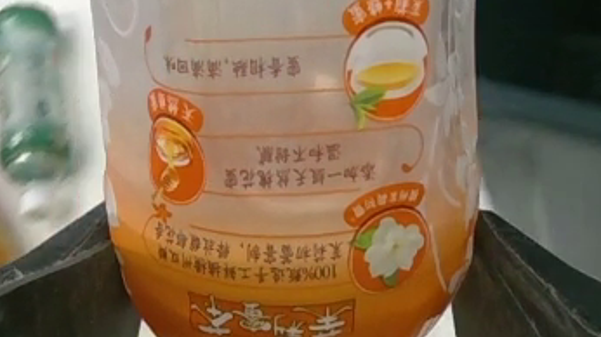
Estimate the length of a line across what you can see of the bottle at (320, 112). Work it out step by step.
Actual size ~ 5.2 cm
Edges: (103, 112), (475, 112)
Apparent size = 475 - 103 = 372 px
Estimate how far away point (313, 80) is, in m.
0.09
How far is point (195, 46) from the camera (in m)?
0.09
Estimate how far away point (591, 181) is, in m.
0.30
